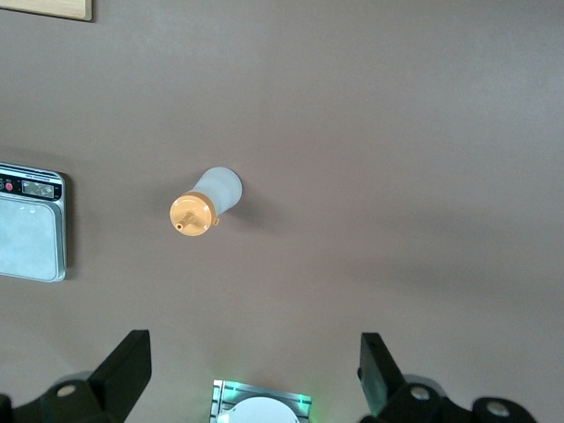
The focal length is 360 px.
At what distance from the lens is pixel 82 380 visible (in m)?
0.111

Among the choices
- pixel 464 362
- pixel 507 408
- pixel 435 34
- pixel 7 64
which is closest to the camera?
pixel 507 408

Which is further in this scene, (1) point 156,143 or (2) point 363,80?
(1) point 156,143

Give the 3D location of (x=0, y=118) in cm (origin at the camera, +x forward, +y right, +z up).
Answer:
(58.6, -46.6, 15.5)

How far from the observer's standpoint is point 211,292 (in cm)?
65.0

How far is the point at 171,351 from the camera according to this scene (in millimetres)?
695

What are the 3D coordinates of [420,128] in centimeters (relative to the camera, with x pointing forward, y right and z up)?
(54.1, 21.1, 12.6)

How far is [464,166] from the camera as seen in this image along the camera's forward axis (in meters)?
0.552

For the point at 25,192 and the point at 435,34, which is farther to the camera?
the point at 25,192

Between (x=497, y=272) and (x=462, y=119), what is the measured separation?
0.265 metres

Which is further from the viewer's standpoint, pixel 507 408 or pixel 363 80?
pixel 363 80

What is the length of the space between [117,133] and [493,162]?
59.6 centimetres

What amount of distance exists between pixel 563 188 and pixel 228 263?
55.1cm

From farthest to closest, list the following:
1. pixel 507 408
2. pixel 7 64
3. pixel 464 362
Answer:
1. pixel 464 362
2. pixel 7 64
3. pixel 507 408

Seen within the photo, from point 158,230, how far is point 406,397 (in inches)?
22.73

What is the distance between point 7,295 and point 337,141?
685 mm

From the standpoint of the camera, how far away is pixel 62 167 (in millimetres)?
603

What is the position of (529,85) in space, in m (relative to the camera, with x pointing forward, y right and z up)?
(0.513, 0.358, 0.182)

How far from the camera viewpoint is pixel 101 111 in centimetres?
57.1

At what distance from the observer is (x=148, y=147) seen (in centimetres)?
58.2

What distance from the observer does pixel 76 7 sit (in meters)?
0.521

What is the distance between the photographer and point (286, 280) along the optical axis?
0.632 m

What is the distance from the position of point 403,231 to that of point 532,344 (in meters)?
0.320
